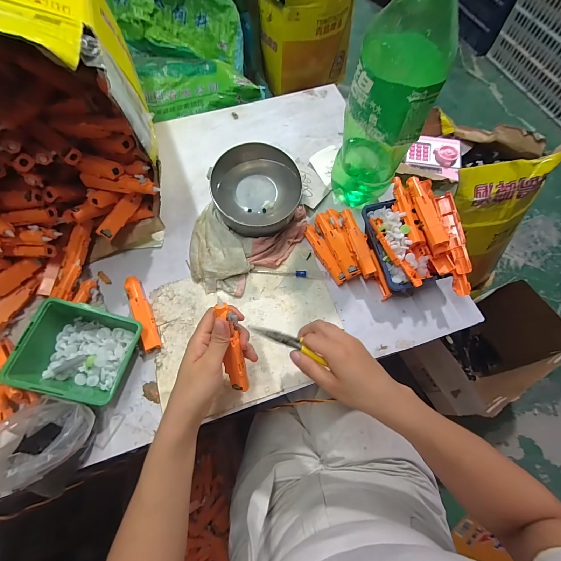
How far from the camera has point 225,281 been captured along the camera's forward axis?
442 millimetres

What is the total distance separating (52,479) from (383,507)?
0.40 meters

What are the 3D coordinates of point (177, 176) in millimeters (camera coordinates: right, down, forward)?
(-194, -196, 529)

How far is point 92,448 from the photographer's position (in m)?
0.35

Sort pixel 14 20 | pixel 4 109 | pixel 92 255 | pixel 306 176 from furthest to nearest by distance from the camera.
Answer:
1. pixel 306 176
2. pixel 92 255
3. pixel 4 109
4. pixel 14 20

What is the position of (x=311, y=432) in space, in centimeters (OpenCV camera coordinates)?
(5.4, 26.0, 47.4)

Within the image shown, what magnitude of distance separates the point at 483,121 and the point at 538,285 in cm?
93.4

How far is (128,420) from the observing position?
1.191 ft

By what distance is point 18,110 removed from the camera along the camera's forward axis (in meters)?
0.35

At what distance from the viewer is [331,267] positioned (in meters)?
0.45

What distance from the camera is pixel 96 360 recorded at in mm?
376

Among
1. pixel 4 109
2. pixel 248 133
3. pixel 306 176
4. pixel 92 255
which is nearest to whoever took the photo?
pixel 4 109

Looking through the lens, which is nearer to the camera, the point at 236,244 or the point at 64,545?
the point at 236,244

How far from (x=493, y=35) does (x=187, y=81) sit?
1.75 m

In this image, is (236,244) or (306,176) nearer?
(236,244)

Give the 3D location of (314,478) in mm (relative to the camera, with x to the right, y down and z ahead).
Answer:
(51, 295, 410)

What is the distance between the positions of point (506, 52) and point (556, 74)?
0.29 metres

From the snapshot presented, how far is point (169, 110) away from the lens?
24.56 inches

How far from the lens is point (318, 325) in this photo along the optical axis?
1.096ft

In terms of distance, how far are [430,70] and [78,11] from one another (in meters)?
0.40

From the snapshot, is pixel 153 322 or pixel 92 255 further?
pixel 92 255

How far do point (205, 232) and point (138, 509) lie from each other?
36.2cm

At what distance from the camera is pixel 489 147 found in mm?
635
